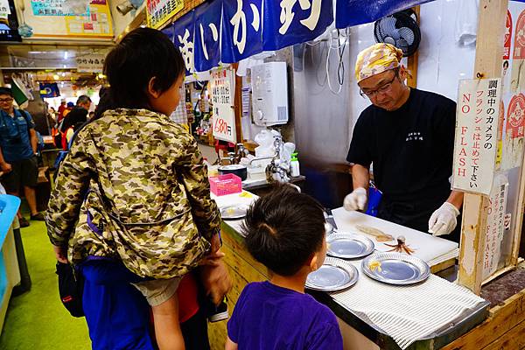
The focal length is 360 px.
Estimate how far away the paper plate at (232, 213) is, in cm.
257.7
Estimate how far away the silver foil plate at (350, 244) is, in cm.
191.9
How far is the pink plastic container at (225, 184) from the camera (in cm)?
322.7
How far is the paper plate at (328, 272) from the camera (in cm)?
160.6
